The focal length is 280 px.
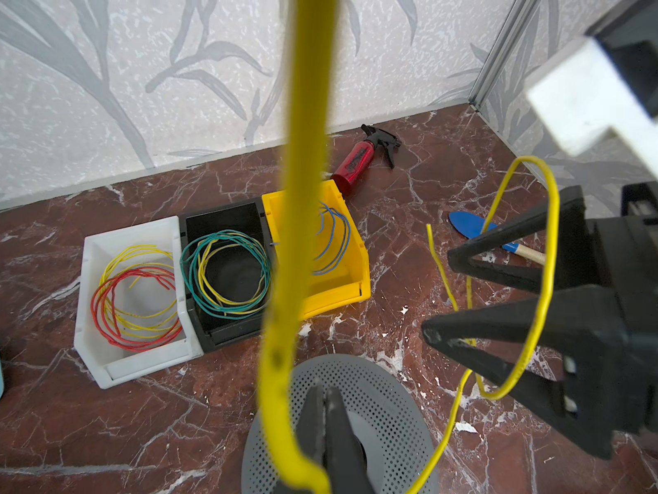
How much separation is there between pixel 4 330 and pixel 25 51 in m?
0.362

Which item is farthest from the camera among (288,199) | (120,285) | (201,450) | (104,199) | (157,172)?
(157,172)

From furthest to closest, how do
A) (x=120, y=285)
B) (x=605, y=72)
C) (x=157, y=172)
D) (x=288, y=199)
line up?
(x=157, y=172), (x=120, y=285), (x=605, y=72), (x=288, y=199)

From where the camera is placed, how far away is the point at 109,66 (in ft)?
1.363

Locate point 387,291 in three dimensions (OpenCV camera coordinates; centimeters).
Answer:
(9.5, 6.7, 45.2)

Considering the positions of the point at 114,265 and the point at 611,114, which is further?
the point at 114,265

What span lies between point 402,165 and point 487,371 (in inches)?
19.94

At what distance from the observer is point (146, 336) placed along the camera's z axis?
0.368 meters

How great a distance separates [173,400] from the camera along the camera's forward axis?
1.178 feet

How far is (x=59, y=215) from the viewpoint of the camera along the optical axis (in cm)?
47.8

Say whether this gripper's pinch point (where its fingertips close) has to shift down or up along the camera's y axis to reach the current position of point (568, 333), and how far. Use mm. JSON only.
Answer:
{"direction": "up", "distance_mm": 21}

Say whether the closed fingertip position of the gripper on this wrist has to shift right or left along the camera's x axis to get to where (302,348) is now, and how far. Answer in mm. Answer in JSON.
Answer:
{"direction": "left", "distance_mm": 37}

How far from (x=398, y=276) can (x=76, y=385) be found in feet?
1.561

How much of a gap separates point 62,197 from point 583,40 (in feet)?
2.289

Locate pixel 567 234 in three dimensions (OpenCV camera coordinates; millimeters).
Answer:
(134, -7, 158)

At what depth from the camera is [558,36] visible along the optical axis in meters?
0.557

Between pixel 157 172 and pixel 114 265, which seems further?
pixel 157 172

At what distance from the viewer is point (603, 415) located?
0.107 metres

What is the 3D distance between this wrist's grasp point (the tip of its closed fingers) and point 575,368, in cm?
9.9

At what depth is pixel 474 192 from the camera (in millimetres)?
565

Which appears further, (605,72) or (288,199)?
(605,72)

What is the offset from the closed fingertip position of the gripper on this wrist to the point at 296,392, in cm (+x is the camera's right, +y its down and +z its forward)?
(-3.5, 10.3, 21.8)

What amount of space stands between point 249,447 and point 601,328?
30.8 cm

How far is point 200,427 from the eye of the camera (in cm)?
34.8

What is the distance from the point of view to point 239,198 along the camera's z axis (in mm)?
519

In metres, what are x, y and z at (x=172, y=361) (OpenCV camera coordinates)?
(-0.201, 0.137, 0.351)

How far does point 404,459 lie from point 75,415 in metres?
0.401
